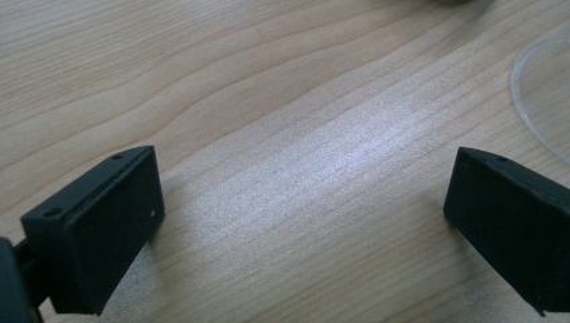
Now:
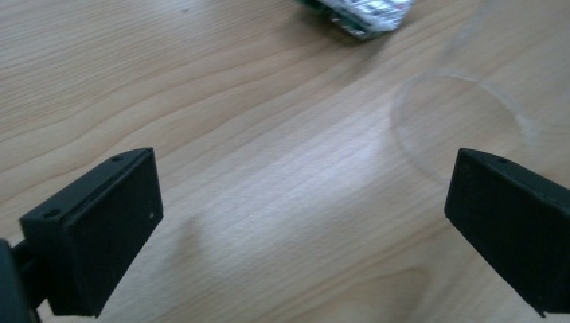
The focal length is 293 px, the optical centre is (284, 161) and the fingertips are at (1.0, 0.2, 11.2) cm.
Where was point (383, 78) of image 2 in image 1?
[495, 44]
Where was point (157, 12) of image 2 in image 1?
out of view
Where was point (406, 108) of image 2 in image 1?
[528, 80]
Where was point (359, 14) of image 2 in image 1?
out of view
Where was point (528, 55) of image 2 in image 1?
out of view
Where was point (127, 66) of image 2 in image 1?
[190, 25]
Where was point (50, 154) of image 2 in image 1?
[109, 122]
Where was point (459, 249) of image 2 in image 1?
out of view
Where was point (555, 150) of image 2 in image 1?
out of view
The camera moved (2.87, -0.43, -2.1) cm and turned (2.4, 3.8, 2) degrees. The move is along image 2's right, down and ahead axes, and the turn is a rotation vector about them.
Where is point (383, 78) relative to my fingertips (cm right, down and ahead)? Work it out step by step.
Match in image 1: (495, 44)
Lens distortion: small
Without the rotation = (495, 44) rotated by (-2.4, -3.8, -2) degrees = (460, 56)
Parallax in x = 460 - 383 = 77 px
Pixels from centre = 460 - 284 = 176 px
Depth = (focal length · move right - pixels from centre · move ahead) / parallax = (293 · 2.87 - 176 · (-2.1)) / 77 = (840.91 - (-369.6)) / 77 = 1210.51 / 77 = 15.7 cm
Right of the camera = (x - centre x) · depth / focal length = (383 - 284) · 15.7 / 293 = 5.3 cm
Down from the camera = (y - centre y) · depth / focal length = (78 - 161) · 15.7 / 293 = -4.4 cm
From the fingertips = (right, down, depth) - fingertips = (5.3, -4.4, 15.7) - (1.0, 0.2, 11.2) = (4.3, -4.6, 4.5) cm
Between the fingers? no
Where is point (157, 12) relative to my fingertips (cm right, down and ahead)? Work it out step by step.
Match in image 1: out of view, so can't triangulate
Estimated depth ≈ 16.7 cm
Right of the camera = (x - centre x) · depth / focal length = (157 - 284) · 16.7 / 293 = -7.2 cm
Down from the camera = (y - centre y) · depth / focal length = (12 - 161) · 16.7 / 293 = -8.5 cm
From the fingertips = (right, down, depth) - fingertips = (-7.2, -8.5, 16.7) - (1.0, 0.2, 11.2) = (-8.2, -8.7, 5.5) cm
Between the fingers? no
